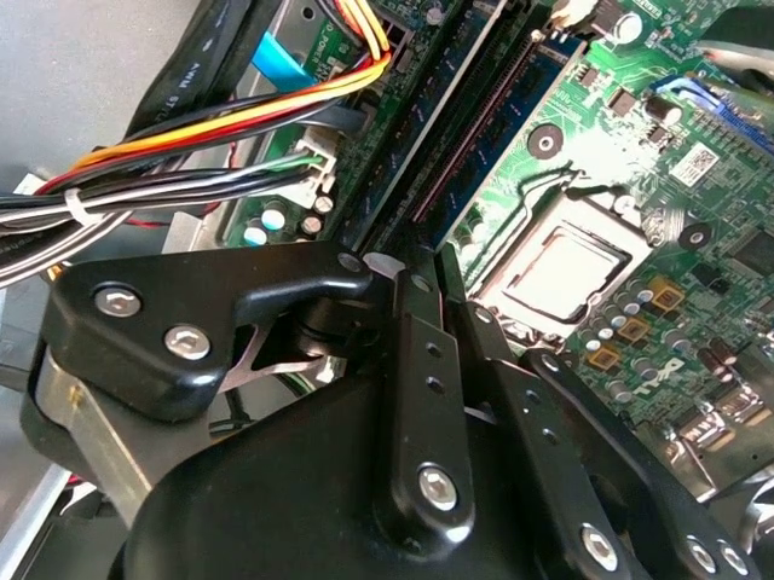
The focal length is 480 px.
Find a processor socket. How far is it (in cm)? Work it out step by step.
Position in the image: (565, 265)
Endpoints: (518, 320), (611, 213)
Apparent span = sqrt((611 - 518)**2 + (320 - 213)**2) = 142 px
Actual span ~ 5.4 cm
Distance = focal length * actual span / apparent span = 480 * 5.4 / 142 = 18.3 cm
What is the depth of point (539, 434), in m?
0.086
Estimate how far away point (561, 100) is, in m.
0.151
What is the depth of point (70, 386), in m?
0.072
